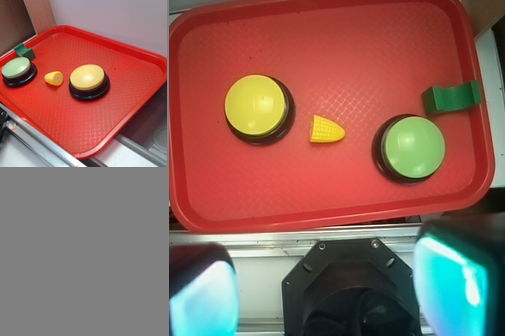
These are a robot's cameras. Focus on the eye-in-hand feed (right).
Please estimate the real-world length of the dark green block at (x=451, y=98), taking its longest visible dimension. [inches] around 2.6 in
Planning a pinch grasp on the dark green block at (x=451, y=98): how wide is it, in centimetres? around 3.1 cm
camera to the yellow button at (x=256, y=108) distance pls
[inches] around 10.7 in
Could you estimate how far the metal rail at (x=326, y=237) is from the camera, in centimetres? around 28.2 cm
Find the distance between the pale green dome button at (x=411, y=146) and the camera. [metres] around 0.273 m
